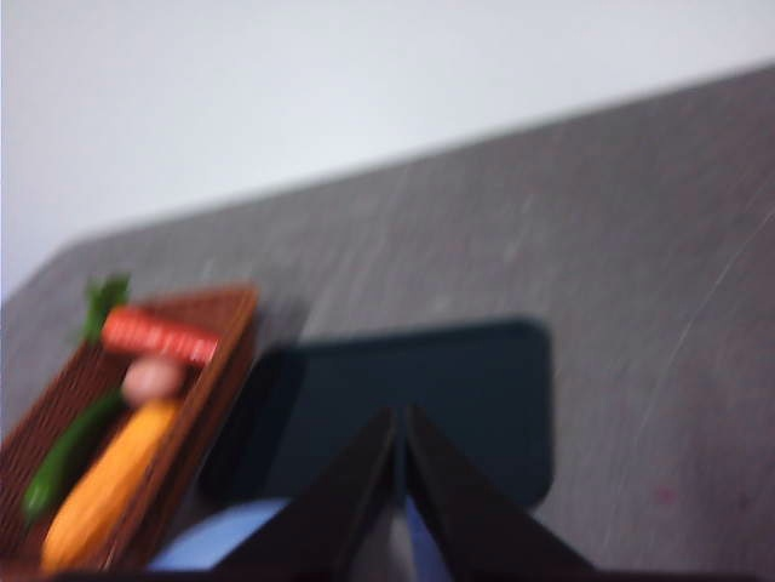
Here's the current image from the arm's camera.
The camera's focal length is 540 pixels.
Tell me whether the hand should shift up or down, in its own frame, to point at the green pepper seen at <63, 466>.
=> down
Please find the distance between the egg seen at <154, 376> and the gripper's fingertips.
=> roughly 421 mm
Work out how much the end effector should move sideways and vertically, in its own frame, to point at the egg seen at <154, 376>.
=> 214 mm to the left, 174 mm down
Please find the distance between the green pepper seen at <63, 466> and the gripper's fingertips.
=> roughly 427 mm
